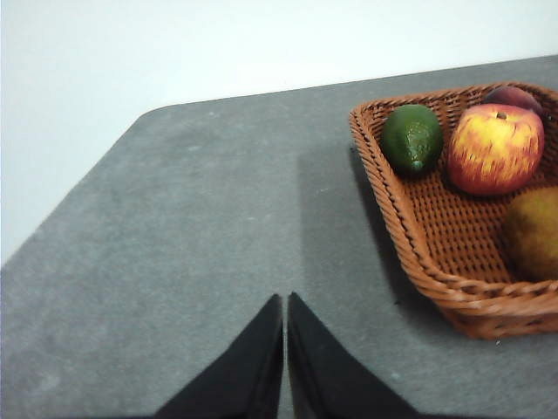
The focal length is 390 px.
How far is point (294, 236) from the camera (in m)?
0.344
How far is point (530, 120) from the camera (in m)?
0.302
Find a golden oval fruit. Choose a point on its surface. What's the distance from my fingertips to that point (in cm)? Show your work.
Where the fingertips would meet: at (288, 305), depth ≈ 12.3 cm
Golden oval fruit: at (534, 232), depth ≈ 23.7 cm
Ahead = object depth - fingertip depth = 23.7 - 12.3 = 11.4 cm
Right of the fingertips ≈ 14.7 cm
Down from the fingertips ≈ -1.6 cm
Total distance = sqrt(ahead^2 + right^2 + down^2) = sqrt(11.4^2 + 14.7^2 + (-1.6)^2) = 18.7 cm
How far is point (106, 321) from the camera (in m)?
0.287
